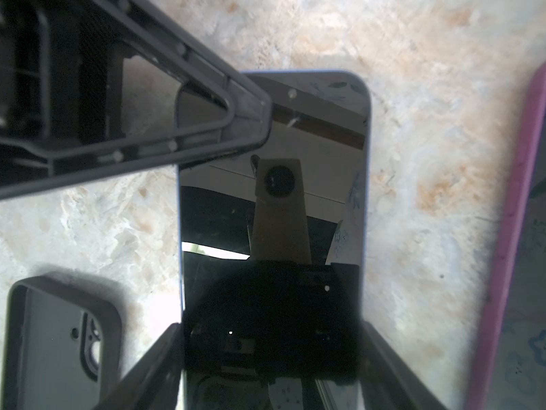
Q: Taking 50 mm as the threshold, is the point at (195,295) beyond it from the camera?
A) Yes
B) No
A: A)
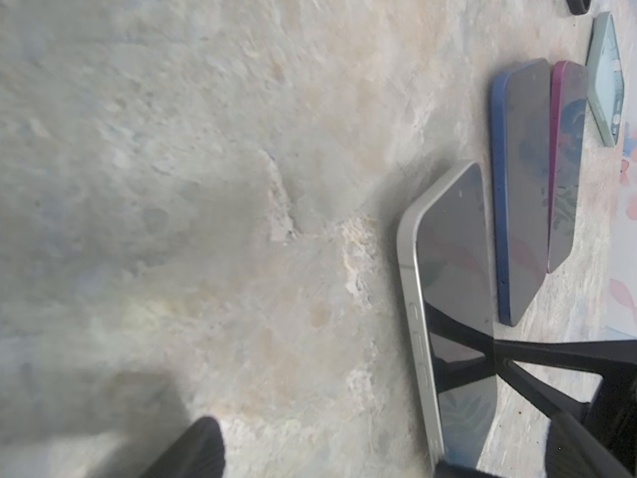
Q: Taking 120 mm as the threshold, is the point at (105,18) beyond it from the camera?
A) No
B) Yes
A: A)
